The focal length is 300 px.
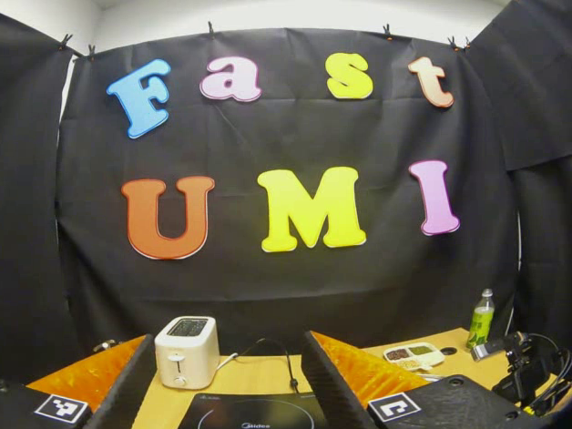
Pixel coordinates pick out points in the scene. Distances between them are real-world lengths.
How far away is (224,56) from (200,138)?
0.436 metres

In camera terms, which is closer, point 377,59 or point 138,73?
point 138,73

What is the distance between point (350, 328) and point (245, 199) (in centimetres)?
59.7

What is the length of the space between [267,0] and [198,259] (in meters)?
2.056

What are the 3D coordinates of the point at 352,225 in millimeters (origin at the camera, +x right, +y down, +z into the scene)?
(219, 41, 942)

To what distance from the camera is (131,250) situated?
820 mm

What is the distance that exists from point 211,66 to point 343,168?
26.00 inches

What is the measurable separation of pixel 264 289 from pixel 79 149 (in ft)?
2.843

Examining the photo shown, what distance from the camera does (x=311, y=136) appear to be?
3.240ft

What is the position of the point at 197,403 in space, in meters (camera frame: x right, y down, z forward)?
(-0.151, 0.420, 0.431)

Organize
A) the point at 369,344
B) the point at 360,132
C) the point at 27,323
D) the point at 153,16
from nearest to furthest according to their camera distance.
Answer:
1. the point at 27,323
2. the point at 369,344
3. the point at 360,132
4. the point at 153,16

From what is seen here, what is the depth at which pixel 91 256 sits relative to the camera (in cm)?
78.4

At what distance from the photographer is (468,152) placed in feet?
3.212

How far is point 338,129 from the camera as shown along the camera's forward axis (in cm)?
99.9

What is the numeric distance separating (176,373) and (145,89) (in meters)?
1.065

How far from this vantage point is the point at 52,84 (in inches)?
29.77

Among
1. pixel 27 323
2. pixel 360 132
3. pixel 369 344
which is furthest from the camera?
pixel 360 132

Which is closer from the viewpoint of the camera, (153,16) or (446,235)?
(446,235)

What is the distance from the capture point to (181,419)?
1.313 ft

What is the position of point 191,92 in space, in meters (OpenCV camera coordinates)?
(-0.330, -0.514, 0.942)

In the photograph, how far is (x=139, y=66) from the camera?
3.045 feet

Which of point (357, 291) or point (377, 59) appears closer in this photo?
point (357, 291)

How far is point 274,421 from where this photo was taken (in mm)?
387
